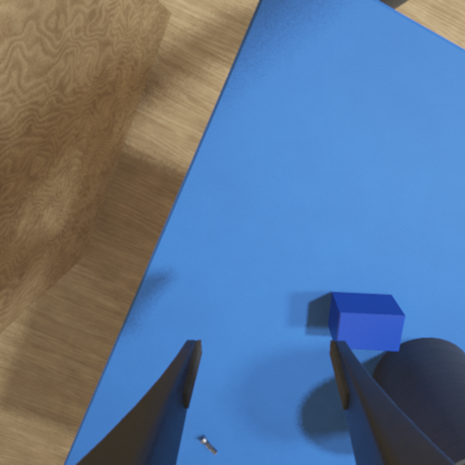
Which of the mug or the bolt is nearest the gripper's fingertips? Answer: the mug
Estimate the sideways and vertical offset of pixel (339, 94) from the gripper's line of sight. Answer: right: 0.044 metres, then up: 0.078 metres
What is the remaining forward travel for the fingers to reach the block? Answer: 0.114 metres
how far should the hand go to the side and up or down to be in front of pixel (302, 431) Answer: right: 0.032 metres, then down: 0.182 metres
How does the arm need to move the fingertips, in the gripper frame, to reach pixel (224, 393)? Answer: left: 0.031 metres, then down: 0.144 metres, then forward: 0.143 metres
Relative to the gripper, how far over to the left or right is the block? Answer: right: 0.065 metres
